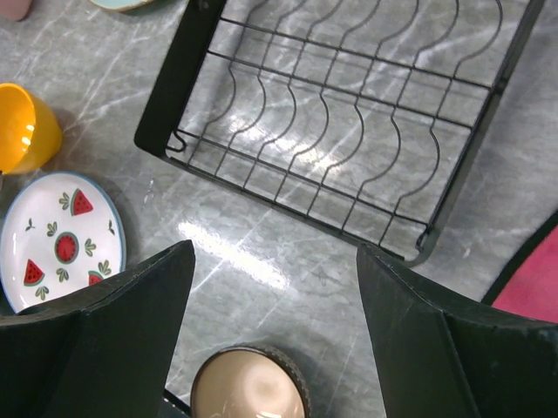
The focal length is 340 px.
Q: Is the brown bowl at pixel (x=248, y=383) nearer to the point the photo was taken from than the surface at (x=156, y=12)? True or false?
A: True.
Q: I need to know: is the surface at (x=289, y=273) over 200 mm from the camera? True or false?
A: True.
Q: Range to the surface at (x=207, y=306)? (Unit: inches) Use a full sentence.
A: The surface at (x=207, y=306) sits 14.9 in from the camera.
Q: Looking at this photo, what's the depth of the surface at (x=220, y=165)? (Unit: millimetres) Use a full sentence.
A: The surface at (x=220, y=165) is at a depth of 373 mm.
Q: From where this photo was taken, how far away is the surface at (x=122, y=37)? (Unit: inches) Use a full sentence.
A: From the viewpoint of this photo, the surface at (x=122, y=37) is 17.1 in away.
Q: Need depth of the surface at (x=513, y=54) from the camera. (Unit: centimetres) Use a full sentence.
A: Seen from the camera, the surface at (x=513, y=54) lies at a depth of 25.1 cm.
